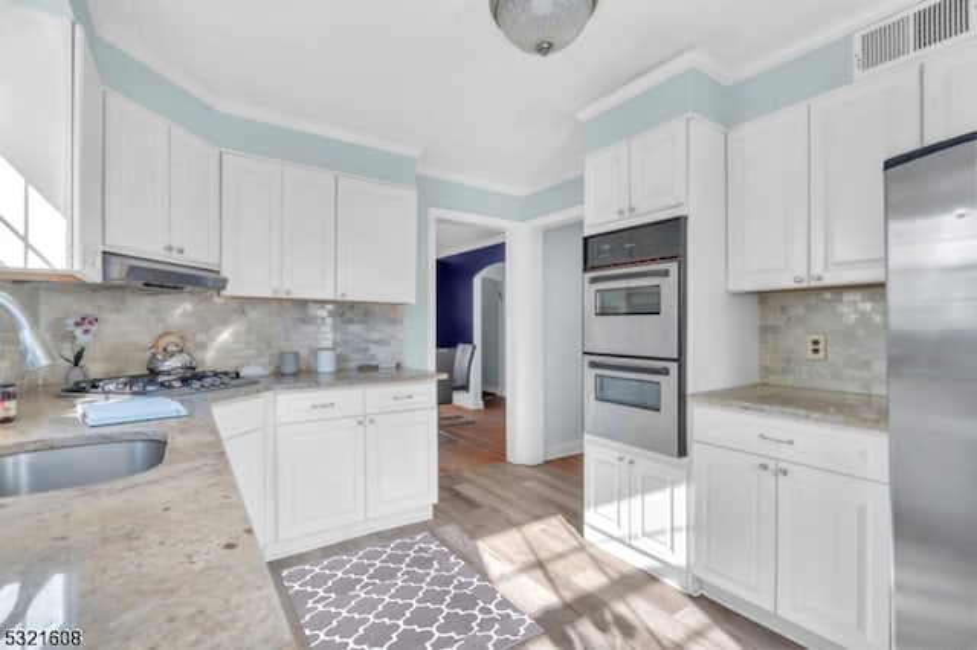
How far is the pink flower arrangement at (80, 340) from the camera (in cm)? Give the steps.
Edges: (90, 314), (70, 365)
True size ≈ 27.2 cm
Size in pixels = √((90 − 70)² + (365 − 314)²) = 55 px
Focal length ≈ 460 px
Depth = focal length × true size ÷ size in pixels = 460 × 27.2 ÷ 55 = 227.5 cm
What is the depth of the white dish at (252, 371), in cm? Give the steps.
Edges: (238, 371), (269, 371)
True size ≈ 18.6 cm
Size in pixels = 269 − 238 = 31 px
Depth = focal length × true size ÷ size in pixels = 460 × 18.6 ÷ 31 = 276.0 cm
